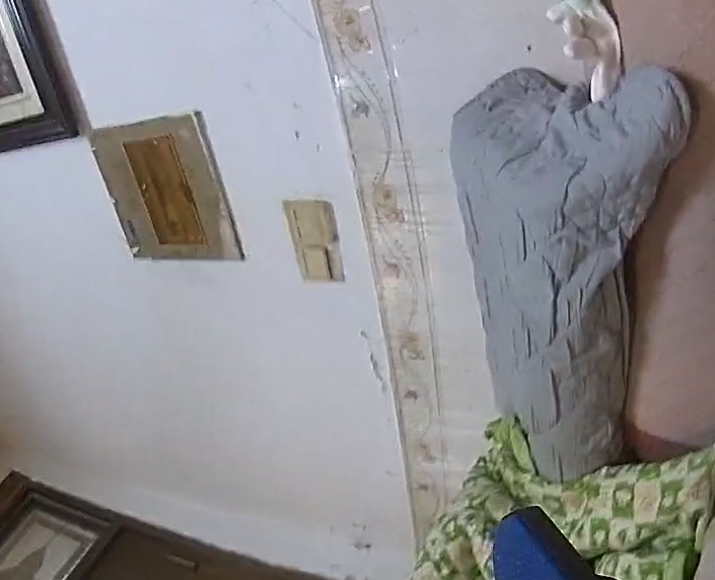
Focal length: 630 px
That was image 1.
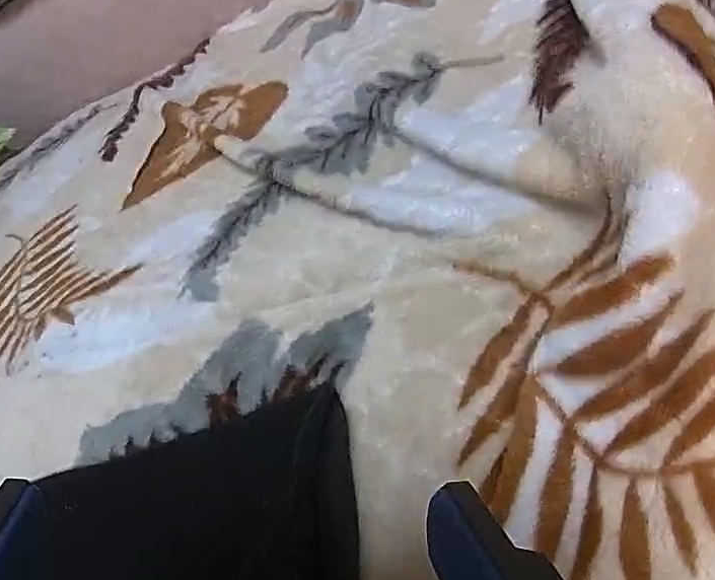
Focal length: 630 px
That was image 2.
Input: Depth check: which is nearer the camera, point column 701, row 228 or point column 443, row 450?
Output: Point column 701, row 228.
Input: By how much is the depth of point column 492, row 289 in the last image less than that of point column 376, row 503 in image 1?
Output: 1302 mm.
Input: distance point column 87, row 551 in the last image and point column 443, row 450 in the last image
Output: ~138 mm.
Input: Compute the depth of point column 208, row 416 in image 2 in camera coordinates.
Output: ~255 mm.
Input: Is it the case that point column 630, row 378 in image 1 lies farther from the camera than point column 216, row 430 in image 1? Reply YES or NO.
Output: NO.
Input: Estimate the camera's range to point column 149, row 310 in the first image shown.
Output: ~1470 mm.
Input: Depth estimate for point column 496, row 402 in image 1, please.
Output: ~1104 mm.
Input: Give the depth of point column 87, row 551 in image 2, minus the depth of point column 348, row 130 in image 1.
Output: -802 mm.
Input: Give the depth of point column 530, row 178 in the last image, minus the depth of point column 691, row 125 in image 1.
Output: -269 mm.
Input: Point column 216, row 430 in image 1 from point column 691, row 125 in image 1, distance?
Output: ~1443 mm.
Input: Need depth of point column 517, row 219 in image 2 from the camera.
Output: ~254 mm.
